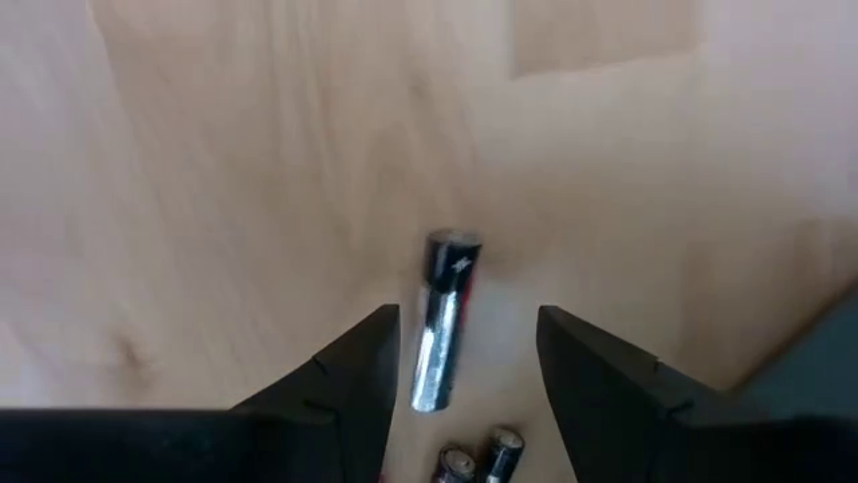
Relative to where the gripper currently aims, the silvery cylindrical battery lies 0.8 centimetres to the left and 0.6 centimetres down.
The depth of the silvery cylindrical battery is 11.9 centimetres.
